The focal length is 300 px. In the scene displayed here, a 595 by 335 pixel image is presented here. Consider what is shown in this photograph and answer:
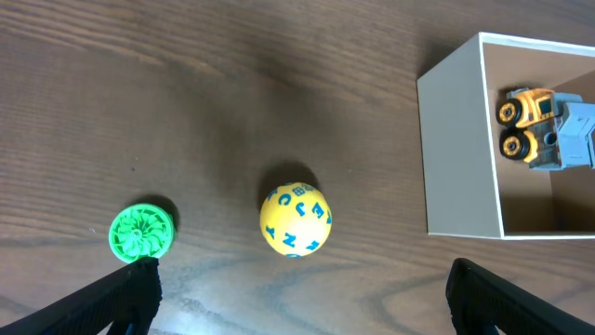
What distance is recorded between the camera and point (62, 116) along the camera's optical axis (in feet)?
0.936

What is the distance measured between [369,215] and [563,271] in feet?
0.862

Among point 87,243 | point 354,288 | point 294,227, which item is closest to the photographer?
point 294,227

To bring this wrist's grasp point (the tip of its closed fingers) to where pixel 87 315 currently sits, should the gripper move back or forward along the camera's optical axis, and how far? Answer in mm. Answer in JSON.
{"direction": "back", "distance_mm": 29}

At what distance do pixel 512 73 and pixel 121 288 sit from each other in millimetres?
409

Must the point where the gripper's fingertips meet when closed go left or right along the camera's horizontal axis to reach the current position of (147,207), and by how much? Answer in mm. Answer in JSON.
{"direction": "left", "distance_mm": 133}

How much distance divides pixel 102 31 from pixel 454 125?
14.49 inches

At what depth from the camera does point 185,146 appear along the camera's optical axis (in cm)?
30.3

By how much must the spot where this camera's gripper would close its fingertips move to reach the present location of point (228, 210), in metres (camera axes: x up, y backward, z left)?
(-0.009, -0.206, 0.070)

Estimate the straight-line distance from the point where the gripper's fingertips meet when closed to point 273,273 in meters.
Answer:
0.218

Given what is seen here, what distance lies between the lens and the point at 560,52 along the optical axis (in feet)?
0.945

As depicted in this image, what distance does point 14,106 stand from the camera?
0.915 feet

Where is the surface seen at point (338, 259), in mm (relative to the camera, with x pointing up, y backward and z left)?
(-95, -315, -41)

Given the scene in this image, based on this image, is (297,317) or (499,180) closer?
(297,317)

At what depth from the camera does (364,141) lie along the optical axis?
0.343 meters

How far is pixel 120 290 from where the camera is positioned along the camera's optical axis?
0.252 feet

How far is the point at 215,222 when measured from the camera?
0.297 metres

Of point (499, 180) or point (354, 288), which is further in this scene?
point (499, 180)

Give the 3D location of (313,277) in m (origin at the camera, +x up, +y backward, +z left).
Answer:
(-0.112, -0.307, -0.014)

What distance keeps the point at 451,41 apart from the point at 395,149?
0.173 metres

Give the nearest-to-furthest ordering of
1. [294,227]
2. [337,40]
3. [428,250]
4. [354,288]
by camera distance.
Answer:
[294,227], [354,288], [428,250], [337,40]

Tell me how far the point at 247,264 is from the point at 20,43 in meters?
0.307

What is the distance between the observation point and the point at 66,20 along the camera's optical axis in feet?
0.988

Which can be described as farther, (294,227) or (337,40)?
(337,40)

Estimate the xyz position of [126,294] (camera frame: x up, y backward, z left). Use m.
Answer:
(-0.034, -0.080, 0.046)

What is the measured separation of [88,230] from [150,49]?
0.617 feet

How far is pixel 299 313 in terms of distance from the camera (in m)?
0.298
